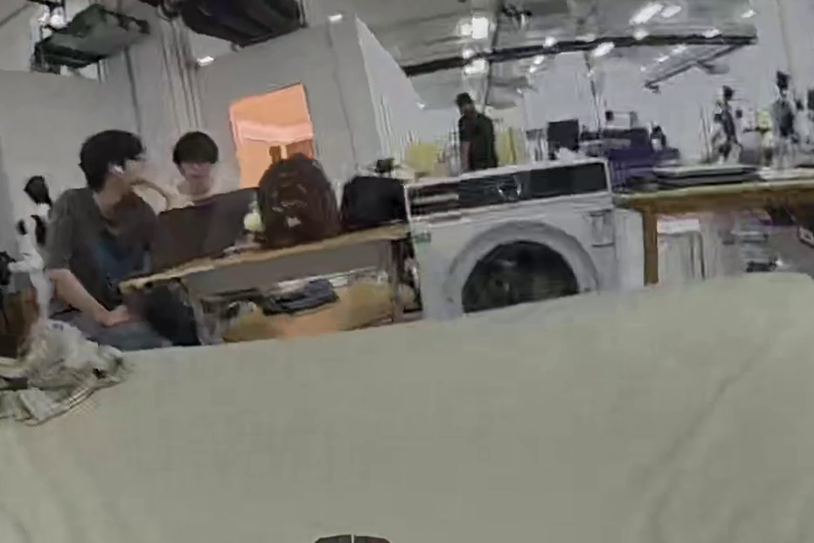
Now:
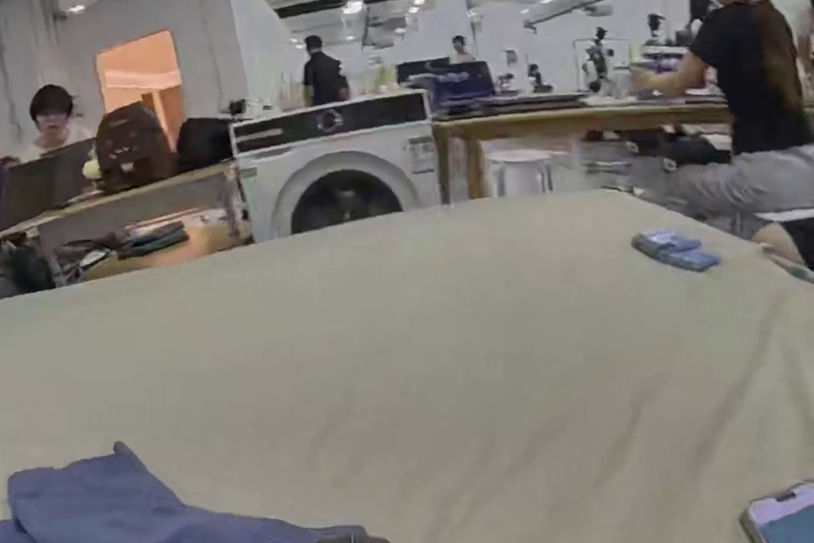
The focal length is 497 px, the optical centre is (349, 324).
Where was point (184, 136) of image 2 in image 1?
[351, 195]
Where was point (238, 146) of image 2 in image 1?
[412, 209]
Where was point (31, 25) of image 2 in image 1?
[164, 72]
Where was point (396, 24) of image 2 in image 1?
[517, 84]
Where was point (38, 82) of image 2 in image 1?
[178, 128]
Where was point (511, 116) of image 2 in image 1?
[690, 190]
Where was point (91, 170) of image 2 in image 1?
[252, 222]
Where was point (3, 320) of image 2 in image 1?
[158, 374]
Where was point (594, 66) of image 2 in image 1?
[721, 129]
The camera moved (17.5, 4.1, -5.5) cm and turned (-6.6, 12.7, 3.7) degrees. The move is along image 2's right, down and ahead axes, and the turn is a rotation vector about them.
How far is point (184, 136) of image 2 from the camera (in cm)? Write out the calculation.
Match in image 1: (351, 195)
Lens distortion: too large to triangulate
Estimated depth: about 147.1 cm
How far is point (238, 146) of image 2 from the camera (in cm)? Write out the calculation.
Match in image 1: (412, 209)
Lens distortion: too large to triangulate
Estimated depth: about 138.3 cm
